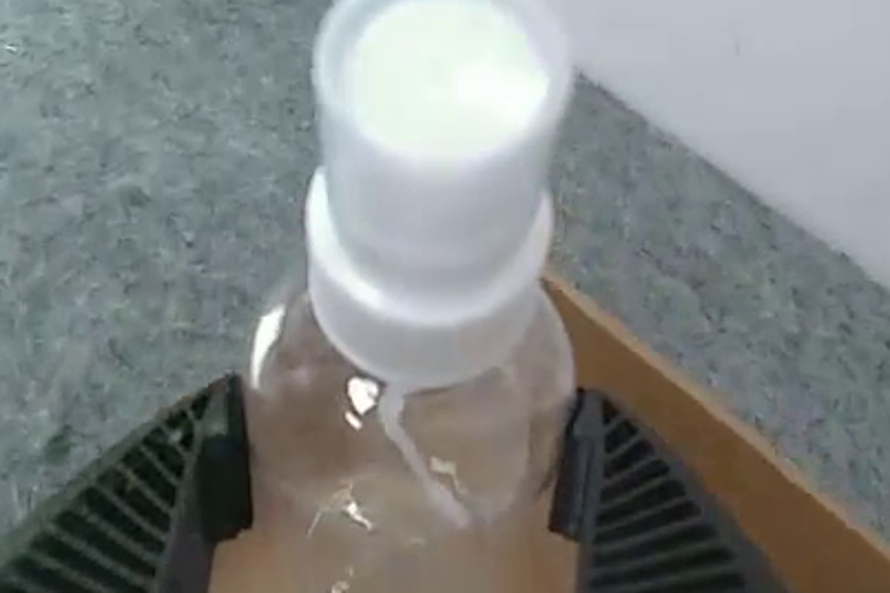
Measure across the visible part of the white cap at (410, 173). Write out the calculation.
Actual span ≈ 1.8 cm
Opposite edges: (321, 168), (545, 181)
Apparent span = √((545 - 321)² + (181 - 168)²) = 224 px
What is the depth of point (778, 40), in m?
0.330
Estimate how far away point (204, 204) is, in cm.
31.3
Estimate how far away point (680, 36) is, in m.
0.352
